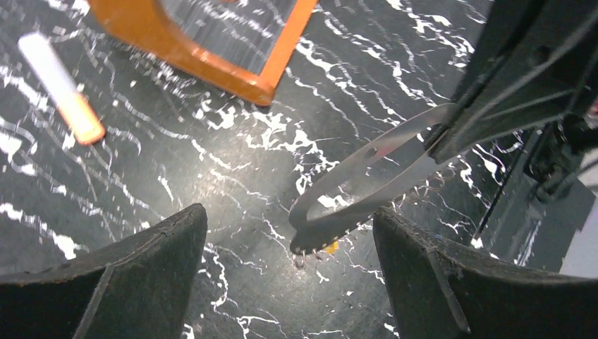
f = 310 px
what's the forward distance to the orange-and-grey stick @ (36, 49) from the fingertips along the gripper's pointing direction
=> 7.6 inches.
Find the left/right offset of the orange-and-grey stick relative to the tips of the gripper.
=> Left by 9.6 inches.
